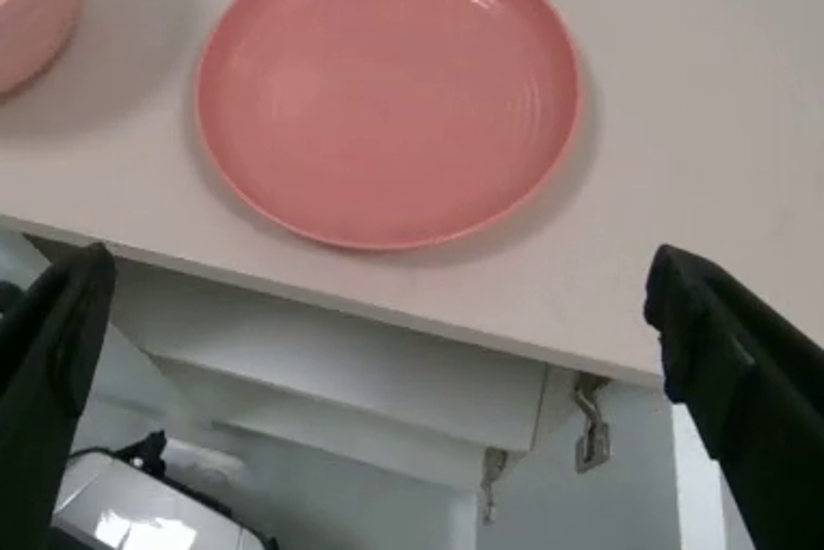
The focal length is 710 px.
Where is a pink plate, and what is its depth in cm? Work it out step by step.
Location: (390, 81)
Edge pixels: (197, 93), (580, 93)
Size in pixels = 580 − 197 = 383 px
Real size ≈ 16.8 cm
Distance from the camera = focal length × real size ÷ size in pixels = 710 × 16.8 ÷ 383 = 31.1 cm
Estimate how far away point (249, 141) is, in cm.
32.4
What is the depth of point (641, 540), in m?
0.31
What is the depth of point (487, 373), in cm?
63.5
